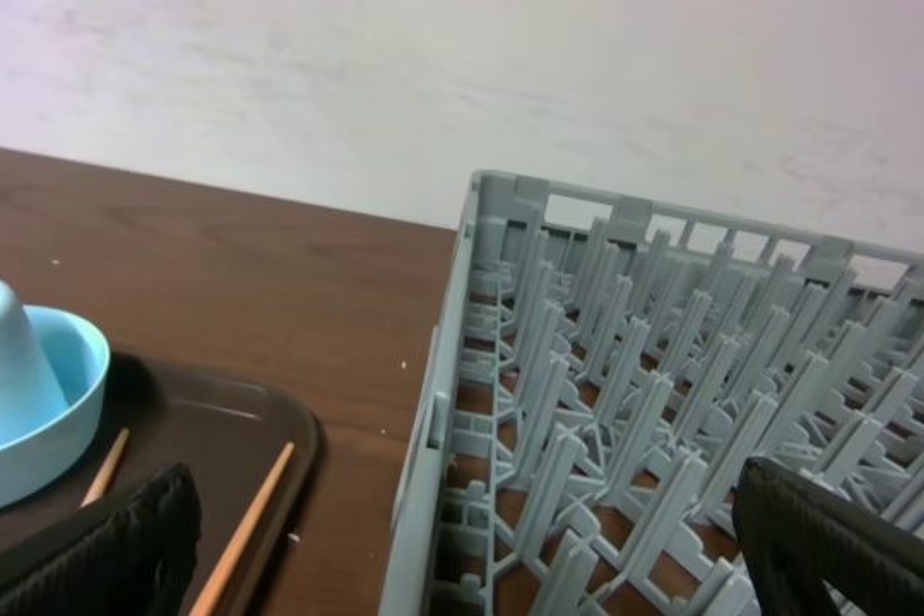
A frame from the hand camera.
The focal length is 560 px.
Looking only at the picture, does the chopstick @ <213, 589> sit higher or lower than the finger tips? lower
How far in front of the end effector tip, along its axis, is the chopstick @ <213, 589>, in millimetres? 89 millimetres
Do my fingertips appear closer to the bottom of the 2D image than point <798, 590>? no
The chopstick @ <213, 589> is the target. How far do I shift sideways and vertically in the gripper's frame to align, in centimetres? 10.2 centimetres to the left and 13.4 centimetres down
